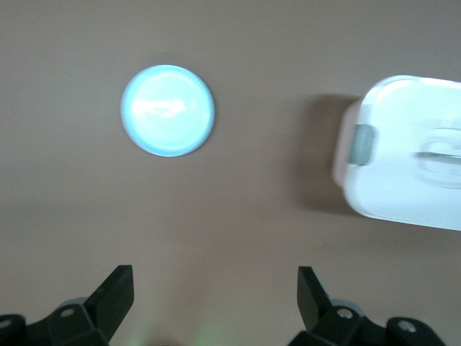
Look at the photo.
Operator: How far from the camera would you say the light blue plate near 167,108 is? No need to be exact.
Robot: Roughly 583 mm.
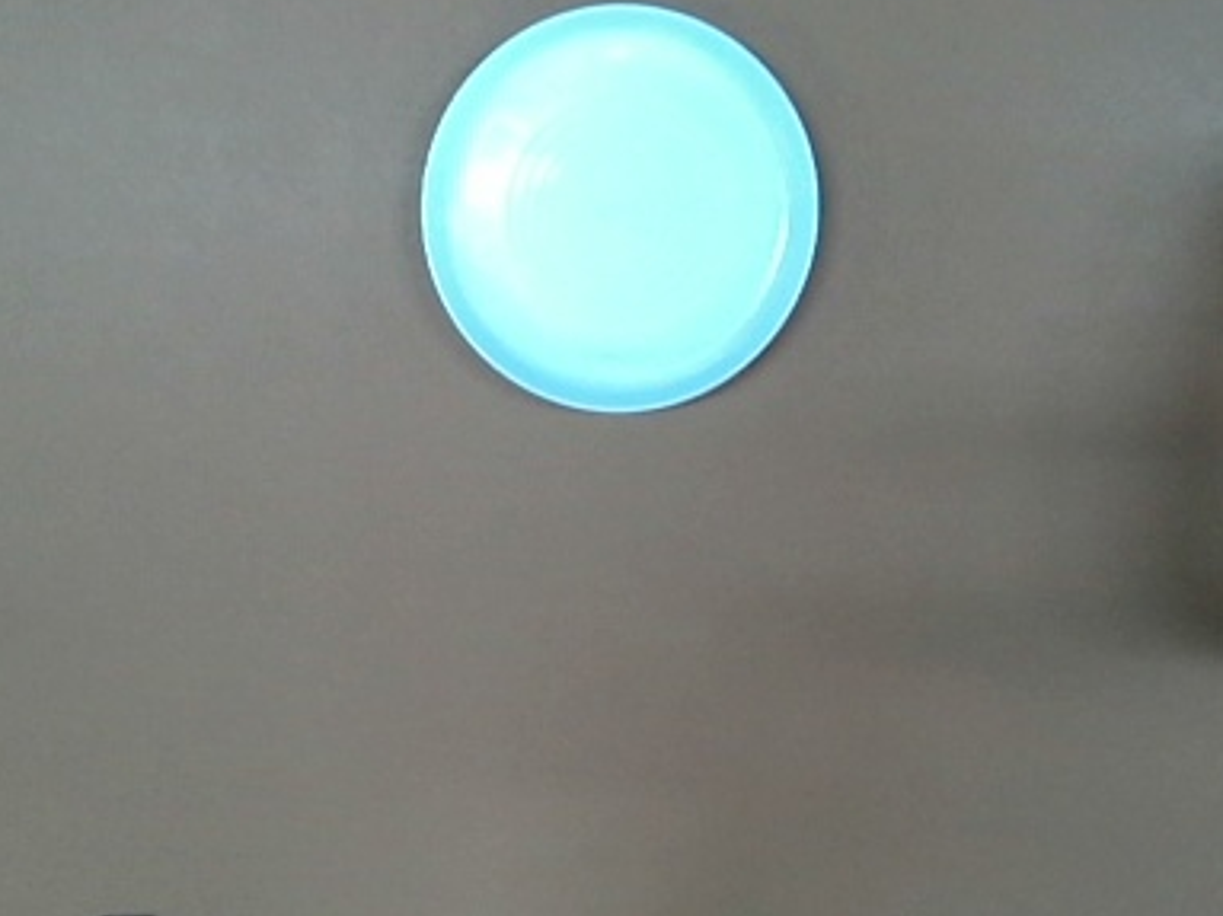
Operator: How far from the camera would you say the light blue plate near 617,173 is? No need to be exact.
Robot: Roughly 581 mm.
